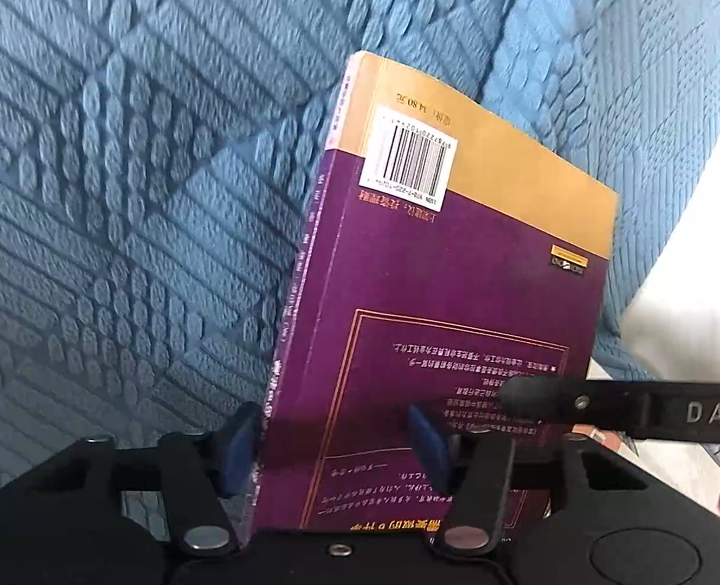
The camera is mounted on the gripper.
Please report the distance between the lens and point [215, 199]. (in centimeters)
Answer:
Roughly 14.2 centimeters.
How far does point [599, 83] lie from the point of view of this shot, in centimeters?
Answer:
Roughly 18.8 centimeters.
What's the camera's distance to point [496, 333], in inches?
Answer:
Roughly 6.1 inches.
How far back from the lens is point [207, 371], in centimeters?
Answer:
Roughly 17.3 centimeters.
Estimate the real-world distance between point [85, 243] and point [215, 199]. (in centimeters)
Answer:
Roughly 4.8 centimeters.
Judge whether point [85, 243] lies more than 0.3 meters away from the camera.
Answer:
No.
